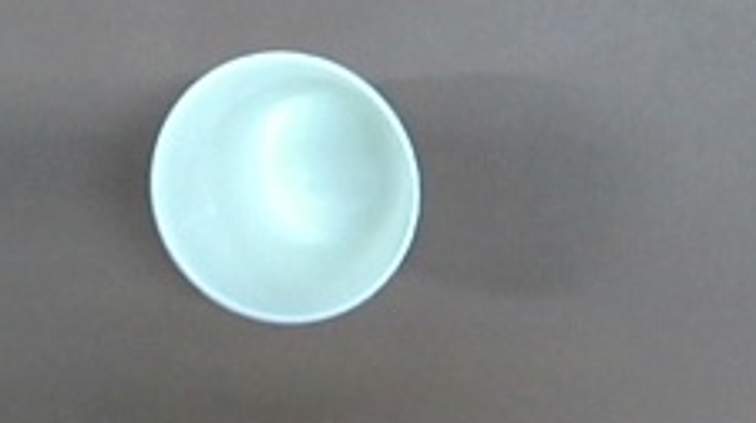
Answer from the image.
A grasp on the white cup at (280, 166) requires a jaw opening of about 8 centimeters.
